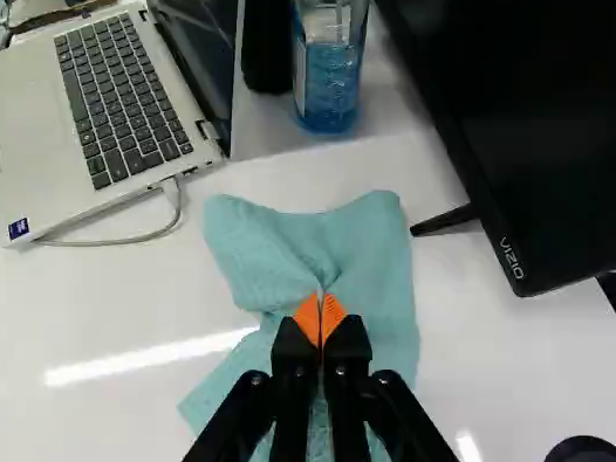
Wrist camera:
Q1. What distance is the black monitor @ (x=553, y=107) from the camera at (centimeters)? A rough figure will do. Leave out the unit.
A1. 16

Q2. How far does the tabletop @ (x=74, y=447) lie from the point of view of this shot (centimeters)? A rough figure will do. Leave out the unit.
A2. 19

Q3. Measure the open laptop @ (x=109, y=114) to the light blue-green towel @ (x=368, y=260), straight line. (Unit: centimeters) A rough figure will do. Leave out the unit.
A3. 33

